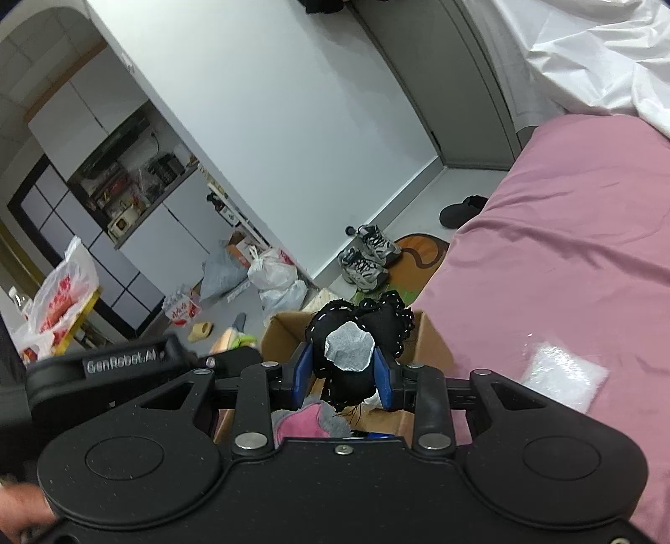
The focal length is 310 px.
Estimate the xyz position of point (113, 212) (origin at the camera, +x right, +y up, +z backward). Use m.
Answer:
(-1.852, 0.514, -1.973)

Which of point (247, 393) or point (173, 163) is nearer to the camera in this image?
point (247, 393)

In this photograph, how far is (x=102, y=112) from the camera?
150.5 cm

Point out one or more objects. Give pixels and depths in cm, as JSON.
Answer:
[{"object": "black plush toy", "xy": [356, 331], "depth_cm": 13.4}]

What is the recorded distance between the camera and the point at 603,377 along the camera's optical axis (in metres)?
0.17

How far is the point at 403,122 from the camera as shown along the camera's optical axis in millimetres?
1306

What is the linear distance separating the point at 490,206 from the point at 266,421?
0.39m

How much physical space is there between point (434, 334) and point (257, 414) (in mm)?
173

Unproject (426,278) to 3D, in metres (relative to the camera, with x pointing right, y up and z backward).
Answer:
(0.274, -0.008, -1.015)

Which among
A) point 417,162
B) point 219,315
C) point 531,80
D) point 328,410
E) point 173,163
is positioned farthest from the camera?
point 173,163

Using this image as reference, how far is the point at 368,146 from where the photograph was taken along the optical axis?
1.26 meters

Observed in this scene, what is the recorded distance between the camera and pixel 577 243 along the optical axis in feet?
0.80

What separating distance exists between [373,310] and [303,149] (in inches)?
44.11

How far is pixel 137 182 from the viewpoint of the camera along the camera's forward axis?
1.93 meters

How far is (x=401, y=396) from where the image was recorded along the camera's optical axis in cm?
9.6

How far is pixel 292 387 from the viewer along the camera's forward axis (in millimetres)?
95

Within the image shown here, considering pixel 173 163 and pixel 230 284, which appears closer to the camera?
pixel 230 284

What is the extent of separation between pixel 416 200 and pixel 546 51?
106.4 centimetres
